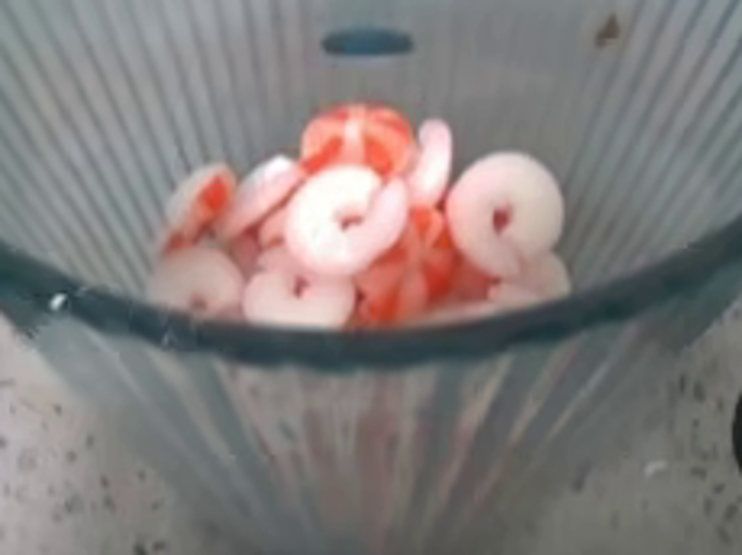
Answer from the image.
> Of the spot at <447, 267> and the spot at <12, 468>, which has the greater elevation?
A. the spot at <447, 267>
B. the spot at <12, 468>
A. the spot at <447, 267>
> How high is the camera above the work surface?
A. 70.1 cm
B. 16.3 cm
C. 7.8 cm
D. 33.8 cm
B. 16.3 cm
